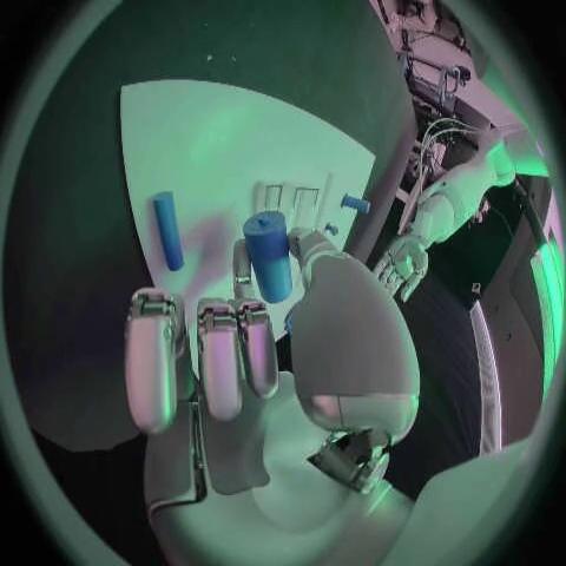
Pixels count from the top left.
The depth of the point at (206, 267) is 6 in.
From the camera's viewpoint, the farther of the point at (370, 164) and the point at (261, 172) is the point at (370, 164).
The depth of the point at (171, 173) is 3 in.
